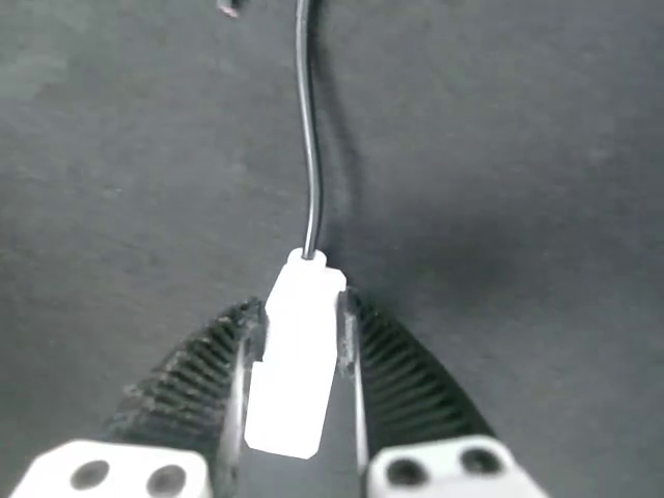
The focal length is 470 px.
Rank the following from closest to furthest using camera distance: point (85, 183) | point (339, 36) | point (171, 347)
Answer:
point (339, 36) < point (85, 183) < point (171, 347)

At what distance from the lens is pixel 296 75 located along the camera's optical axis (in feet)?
0.402

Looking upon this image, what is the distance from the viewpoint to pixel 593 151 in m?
0.127

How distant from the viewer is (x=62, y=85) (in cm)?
12.8

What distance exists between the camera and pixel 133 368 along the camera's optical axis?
0.171 meters

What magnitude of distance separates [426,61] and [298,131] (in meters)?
0.038

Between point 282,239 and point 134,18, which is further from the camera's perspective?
point 282,239

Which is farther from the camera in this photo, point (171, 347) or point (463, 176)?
point (171, 347)

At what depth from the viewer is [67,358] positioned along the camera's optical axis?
171mm

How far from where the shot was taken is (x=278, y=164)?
0.439 ft

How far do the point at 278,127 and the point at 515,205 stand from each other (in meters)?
0.071

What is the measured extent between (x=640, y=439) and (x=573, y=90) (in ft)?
0.437

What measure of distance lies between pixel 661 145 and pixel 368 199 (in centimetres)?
7.9

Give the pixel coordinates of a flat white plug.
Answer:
[296,358]

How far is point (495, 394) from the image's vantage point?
0.166 m

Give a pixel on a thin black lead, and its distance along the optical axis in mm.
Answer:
(308, 136), 124 mm

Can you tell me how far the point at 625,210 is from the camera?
13.3 centimetres

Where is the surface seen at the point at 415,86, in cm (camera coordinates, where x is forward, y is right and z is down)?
(12.3, 2.3, -4.1)

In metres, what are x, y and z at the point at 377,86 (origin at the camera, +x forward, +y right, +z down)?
(0.123, 0.013, -0.041)
